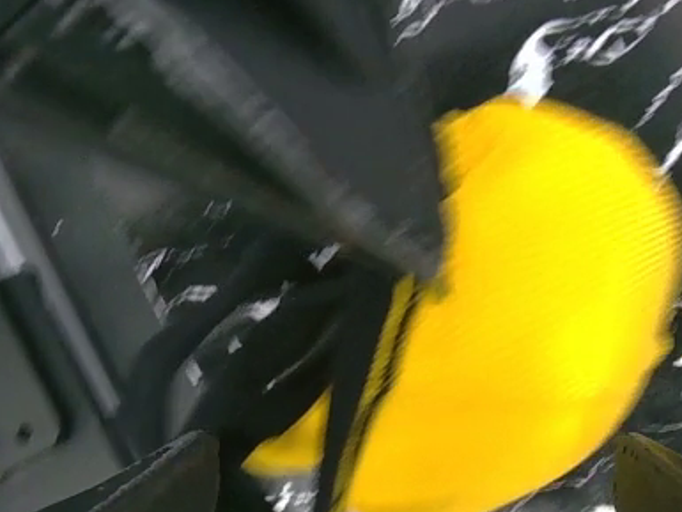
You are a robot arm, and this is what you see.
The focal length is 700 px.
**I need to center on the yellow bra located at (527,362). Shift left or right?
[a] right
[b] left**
[a] right

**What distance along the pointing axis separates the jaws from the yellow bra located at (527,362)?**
0.6 inches

